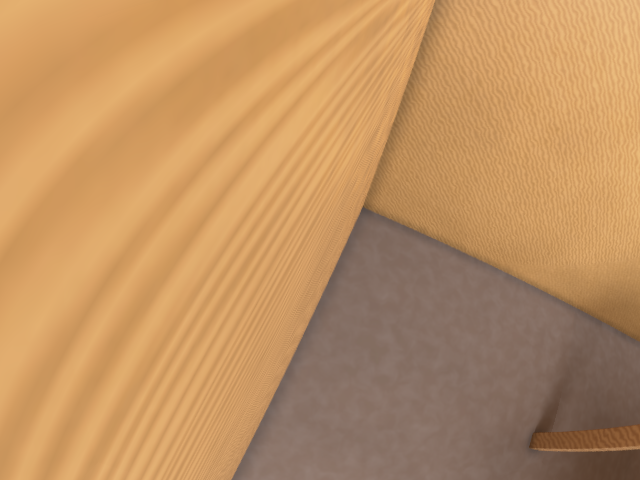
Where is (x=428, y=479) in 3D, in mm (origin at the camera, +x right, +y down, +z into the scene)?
(305, 673, 718)

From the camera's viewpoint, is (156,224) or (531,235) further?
(531,235)

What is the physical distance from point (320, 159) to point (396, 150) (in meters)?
0.743

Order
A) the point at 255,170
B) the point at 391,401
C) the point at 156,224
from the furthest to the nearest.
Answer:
the point at 391,401 → the point at 255,170 → the point at 156,224

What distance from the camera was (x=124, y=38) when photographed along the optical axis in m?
0.031

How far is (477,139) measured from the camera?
709 millimetres

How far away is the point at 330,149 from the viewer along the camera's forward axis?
0.186 m

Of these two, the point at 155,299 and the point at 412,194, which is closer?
the point at 155,299

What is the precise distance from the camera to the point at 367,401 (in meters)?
0.822

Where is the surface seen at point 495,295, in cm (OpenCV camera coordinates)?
(60.5, 19.1, 101.3)

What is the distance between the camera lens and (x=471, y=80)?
0.595 meters

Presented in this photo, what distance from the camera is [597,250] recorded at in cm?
76.3

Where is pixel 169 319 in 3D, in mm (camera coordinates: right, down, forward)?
(-39, 21, 78)

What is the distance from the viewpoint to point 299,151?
129 mm

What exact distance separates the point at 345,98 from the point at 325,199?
0.315 feet

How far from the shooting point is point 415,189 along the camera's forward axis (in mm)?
946

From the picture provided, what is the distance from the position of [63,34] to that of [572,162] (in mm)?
882

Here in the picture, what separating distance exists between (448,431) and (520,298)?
1.768ft

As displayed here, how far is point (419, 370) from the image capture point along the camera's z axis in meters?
0.875

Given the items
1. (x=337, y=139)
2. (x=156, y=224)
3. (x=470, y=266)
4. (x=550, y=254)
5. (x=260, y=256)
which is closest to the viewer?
(x=156, y=224)

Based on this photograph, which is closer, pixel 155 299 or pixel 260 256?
pixel 155 299

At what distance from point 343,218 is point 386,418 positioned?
62.1 centimetres

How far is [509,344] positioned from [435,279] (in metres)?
0.348
